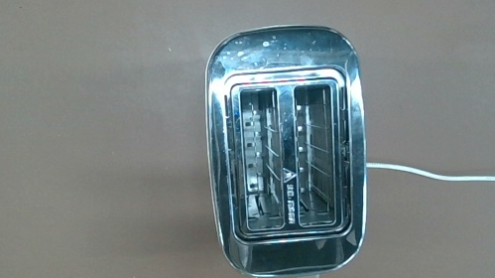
**Question:** Any idea how wide the chrome-topped toaster at [287, 150] is? Report lengths in m. Just the number.
**Answer:** 0.155

**Question:** The chrome-topped toaster at [287, 150] — real length? Report lengths in m. Just the number.
**Answer:** 0.249

**Question:** Camera distance of the chrome-topped toaster at [287, 150]? Report lengths in m. Just the number.
**Answer:** 0.375

